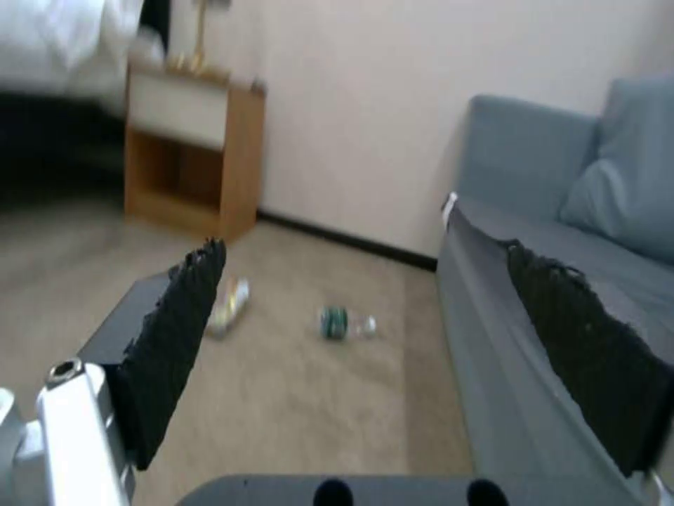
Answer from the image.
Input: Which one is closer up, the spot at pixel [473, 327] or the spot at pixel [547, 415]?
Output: The spot at pixel [547, 415]
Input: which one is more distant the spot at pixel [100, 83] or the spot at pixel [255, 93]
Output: The spot at pixel [255, 93]
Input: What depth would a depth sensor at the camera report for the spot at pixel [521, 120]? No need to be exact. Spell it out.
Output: One hundred twenty-three centimetres
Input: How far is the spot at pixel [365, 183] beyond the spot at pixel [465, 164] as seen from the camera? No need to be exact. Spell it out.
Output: Twenty-one centimetres
